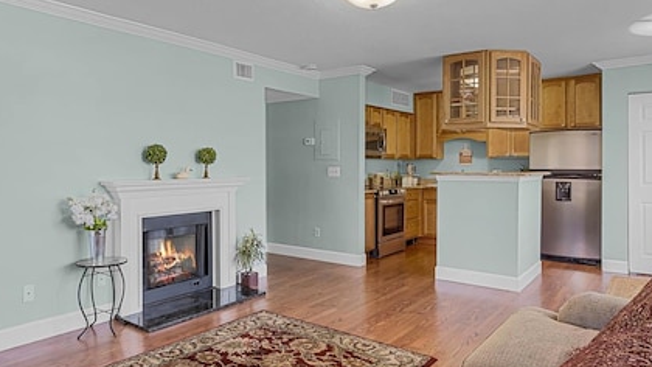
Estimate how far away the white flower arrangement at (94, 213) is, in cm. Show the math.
Opposite edges: (66, 211), (116, 211)
Physical span ≈ 38.1 cm
Span in pixels = 116 − 66 = 50 px
Focal length ≈ 480 px
Depth = focal length × physical span / span in pixels = 480 × 38.1 / 50 = 365.8 cm
